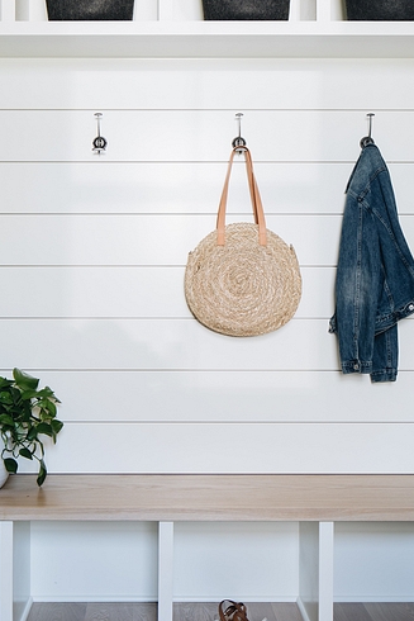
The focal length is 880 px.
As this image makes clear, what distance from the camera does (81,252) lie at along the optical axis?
2.82 metres

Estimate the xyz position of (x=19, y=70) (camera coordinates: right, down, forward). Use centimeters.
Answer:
(-60, -77, 276)

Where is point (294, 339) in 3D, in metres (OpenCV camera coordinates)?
(0.28, 0.09, 2.87)

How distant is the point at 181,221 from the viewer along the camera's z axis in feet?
9.27

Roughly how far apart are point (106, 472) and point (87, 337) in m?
0.43

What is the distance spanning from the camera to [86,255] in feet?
9.25

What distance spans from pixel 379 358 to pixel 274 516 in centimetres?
64

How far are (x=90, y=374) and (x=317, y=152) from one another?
1018mm

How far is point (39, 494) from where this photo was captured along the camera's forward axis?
259cm

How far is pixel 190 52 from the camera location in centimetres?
268

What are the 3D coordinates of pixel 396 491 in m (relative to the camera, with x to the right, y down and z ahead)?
(0.56, 0.53, 2.68)

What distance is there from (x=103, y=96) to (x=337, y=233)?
871mm

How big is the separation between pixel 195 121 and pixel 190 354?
0.75 m

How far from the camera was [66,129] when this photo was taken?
279 centimetres

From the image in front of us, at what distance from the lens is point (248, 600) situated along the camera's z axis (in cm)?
293

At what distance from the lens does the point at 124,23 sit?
2454 millimetres

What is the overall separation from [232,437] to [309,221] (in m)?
0.74

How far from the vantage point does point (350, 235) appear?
277 cm
